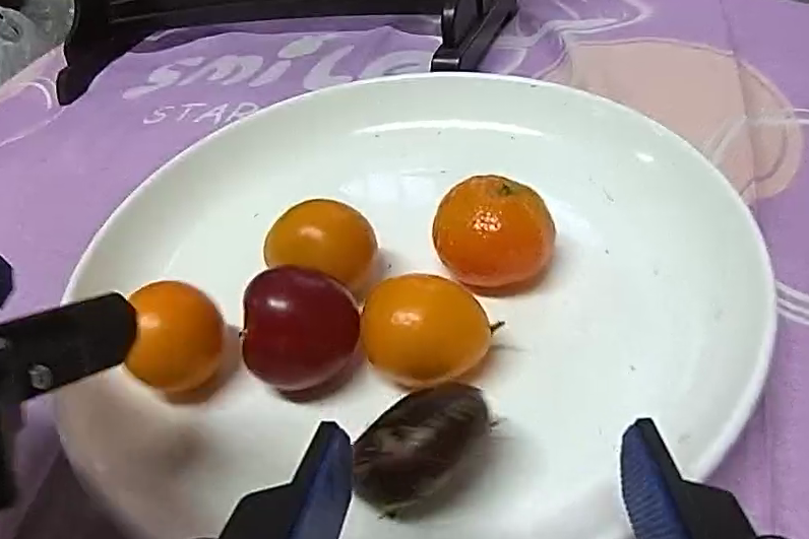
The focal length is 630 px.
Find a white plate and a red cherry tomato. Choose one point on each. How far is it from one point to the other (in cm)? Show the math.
White plate: at (654, 304), depth ≈ 21.9 cm
Red cherry tomato: at (298, 313), depth ≈ 17.9 cm
Gap across the image ≈ 11.5 cm
Depth gap = 21.9 - 17.9 = 4.0 cm
Distance = √(gap across the image² + depth gap²) = √(11.5² + 4.0²) = 12.2 cm
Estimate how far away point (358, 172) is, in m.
0.28
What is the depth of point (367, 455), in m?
0.14
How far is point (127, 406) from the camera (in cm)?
18.5
